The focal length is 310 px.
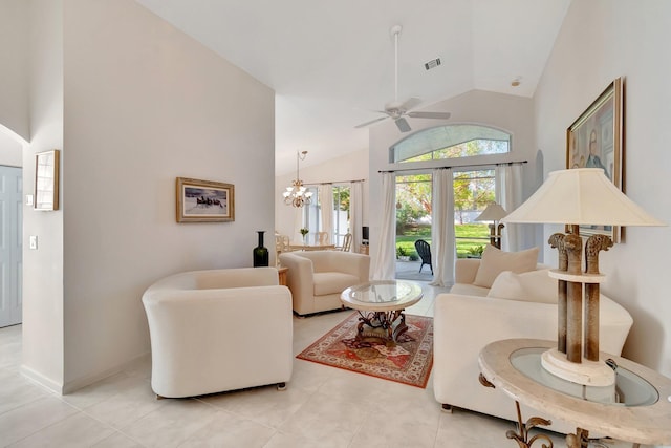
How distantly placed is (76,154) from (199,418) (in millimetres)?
2054

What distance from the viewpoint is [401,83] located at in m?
4.68

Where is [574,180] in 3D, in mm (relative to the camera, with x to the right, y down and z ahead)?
(912, -164, 1172)

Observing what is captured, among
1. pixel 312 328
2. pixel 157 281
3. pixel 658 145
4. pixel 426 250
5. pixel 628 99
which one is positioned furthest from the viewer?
pixel 426 250

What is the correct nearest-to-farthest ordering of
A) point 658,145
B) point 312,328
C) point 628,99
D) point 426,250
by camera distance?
point 658,145 → point 628,99 → point 312,328 → point 426,250

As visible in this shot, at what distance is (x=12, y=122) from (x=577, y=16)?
469 centimetres

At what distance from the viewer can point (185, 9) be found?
9.06ft

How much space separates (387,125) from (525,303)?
16.9 feet

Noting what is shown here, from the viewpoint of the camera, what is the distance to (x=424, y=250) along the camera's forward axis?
643 cm

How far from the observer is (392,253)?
6.24 meters

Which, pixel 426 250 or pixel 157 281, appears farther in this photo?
pixel 426 250

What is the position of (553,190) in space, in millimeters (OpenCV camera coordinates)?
(856, -132, 1206)

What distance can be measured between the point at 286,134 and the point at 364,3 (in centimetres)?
328

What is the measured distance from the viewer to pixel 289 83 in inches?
161

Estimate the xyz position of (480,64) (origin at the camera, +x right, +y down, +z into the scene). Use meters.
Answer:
(2.12, -2.33, 4.47)

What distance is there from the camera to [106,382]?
2348 millimetres

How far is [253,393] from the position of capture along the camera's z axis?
2.19 meters

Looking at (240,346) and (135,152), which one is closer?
(240,346)

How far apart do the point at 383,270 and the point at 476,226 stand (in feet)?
6.49

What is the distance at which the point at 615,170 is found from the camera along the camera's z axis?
6.29 feet

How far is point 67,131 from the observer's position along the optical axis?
7.27 ft

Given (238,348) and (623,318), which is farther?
(238,348)

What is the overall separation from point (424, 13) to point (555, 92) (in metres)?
1.78
